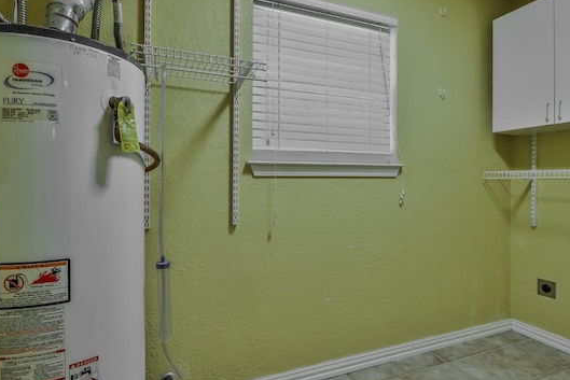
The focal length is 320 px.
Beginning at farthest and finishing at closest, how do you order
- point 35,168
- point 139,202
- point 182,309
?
point 182,309 > point 139,202 > point 35,168

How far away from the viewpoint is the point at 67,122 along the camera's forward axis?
84cm

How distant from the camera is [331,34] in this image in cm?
176

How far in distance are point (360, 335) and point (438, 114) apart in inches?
56.5

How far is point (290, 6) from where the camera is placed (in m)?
1.66

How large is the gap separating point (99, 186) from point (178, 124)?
623mm

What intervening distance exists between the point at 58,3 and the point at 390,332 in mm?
2179

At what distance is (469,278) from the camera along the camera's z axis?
2143 mm

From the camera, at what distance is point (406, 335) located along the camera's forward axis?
1.96 meters

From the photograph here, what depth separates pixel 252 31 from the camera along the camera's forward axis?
1.57 metres

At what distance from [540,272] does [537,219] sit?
36cm

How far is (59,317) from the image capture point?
856mm

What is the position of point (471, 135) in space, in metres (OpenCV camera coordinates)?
(1.27, -0.37, 2.13)

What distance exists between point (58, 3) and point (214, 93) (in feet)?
2.08

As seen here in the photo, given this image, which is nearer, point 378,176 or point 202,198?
point 202,198

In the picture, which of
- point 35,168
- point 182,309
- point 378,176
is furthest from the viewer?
point 378,176

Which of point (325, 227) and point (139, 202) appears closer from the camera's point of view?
point (139, 202)

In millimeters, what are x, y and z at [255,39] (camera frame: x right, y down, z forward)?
(-145, -763, 1606)

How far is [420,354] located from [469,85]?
1768 millimetres

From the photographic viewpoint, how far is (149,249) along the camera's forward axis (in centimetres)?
143

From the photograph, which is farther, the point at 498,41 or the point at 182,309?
the point at 498,41

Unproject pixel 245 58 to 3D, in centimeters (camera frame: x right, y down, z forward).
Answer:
(-19, -64, 156)

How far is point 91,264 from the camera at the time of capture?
902mm
